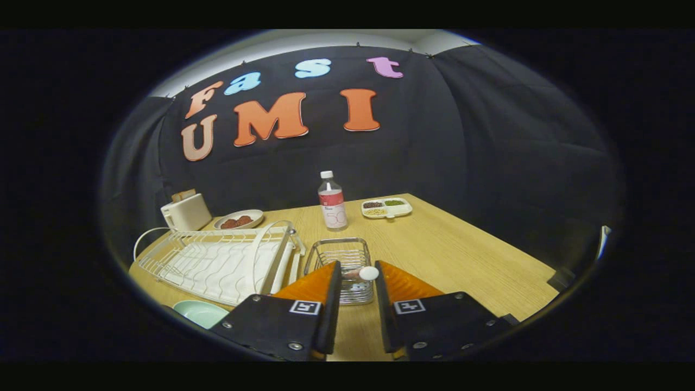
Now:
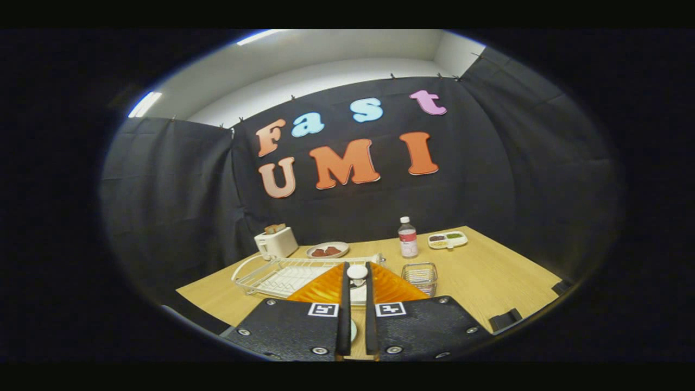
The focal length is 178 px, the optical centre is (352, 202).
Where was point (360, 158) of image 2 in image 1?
[289, 111]
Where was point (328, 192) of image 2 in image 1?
[247, 150]
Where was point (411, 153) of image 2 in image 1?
[350, 108]
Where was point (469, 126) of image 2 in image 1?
[425, 89]
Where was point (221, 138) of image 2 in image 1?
[160, 107]
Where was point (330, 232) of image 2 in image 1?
[247, 198]
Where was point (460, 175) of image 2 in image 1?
[405, 137]
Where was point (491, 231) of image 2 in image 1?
[437, 203]
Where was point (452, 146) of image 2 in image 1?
[400, 105]
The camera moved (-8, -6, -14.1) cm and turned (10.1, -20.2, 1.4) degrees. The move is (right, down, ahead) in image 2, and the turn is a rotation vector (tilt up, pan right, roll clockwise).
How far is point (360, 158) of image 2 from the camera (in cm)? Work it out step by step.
In image 1: (289, 111)
Lens distortion: too large to triangulate
Depth by eye ≈ 87.5 cm
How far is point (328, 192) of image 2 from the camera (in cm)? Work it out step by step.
In image 1: (247, 150)
Lens distortion: too large to triangulate
Depth by eye ≈ 94.2 cm
